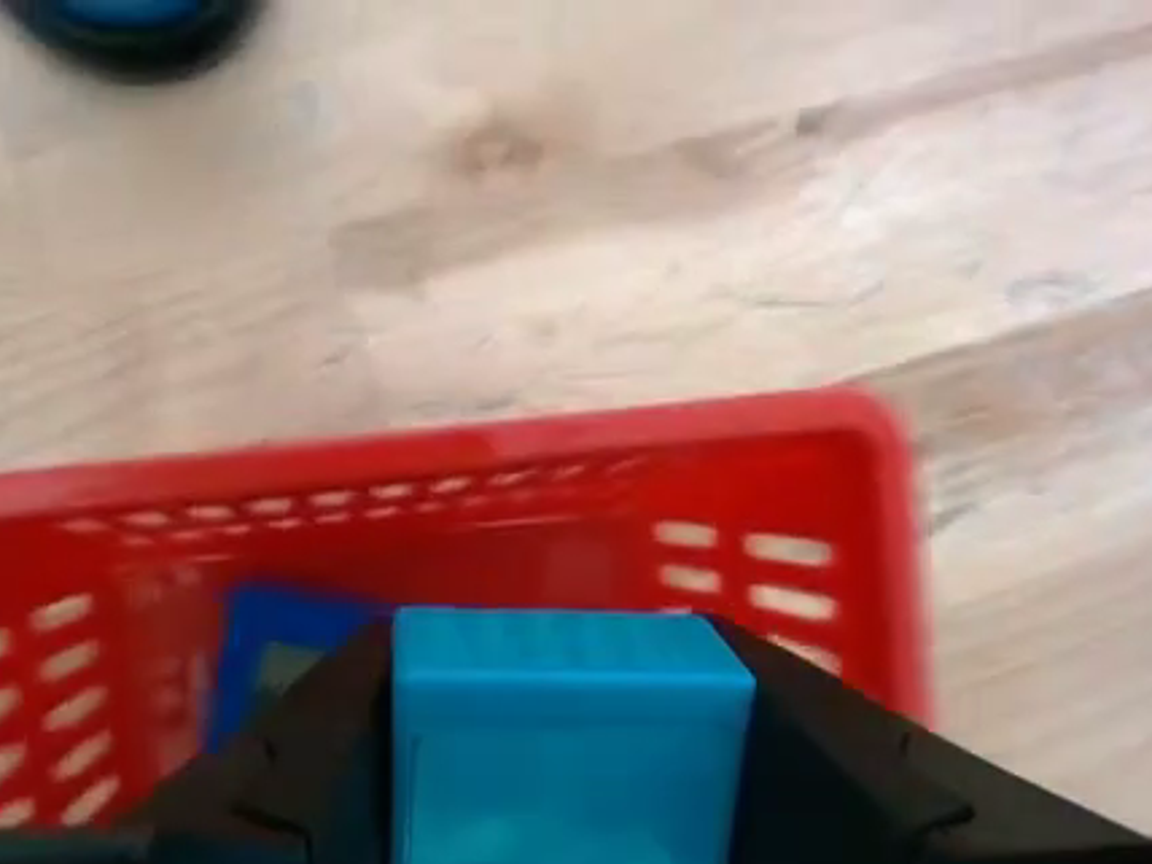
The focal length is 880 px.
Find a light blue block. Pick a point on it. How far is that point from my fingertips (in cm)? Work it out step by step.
Where the fingertips would meet: at (542, 647), depth ≈ 11.0 cm
Light blue block: at (571, 711), depth ≈ 7.9 cm
Forward = object depth − fingertip depth = 7.9 − 11.0 = -3.1 cm
Right of the fingertips ≈ 0.0 cm
Down from the fingertips ≈ 0.0 cm
Total distance = √(forward² + right² + down²) = √((-3.1)² + 0.0² + 0.0²) = 3.1 cm
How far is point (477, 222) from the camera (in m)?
0.144
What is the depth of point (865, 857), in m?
0.067
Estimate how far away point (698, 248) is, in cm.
14.8
